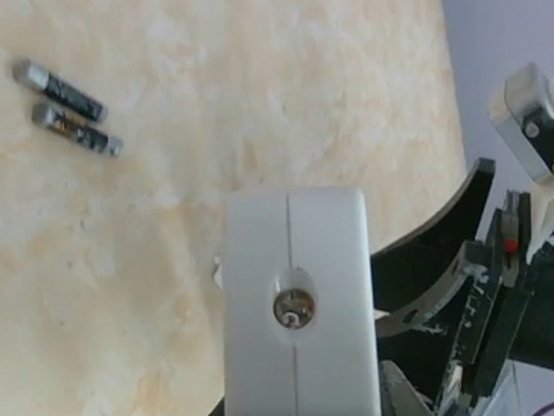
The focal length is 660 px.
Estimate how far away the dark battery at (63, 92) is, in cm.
26.7
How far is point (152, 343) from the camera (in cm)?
32.9
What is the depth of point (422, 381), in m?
0.315
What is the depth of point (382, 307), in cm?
39.4
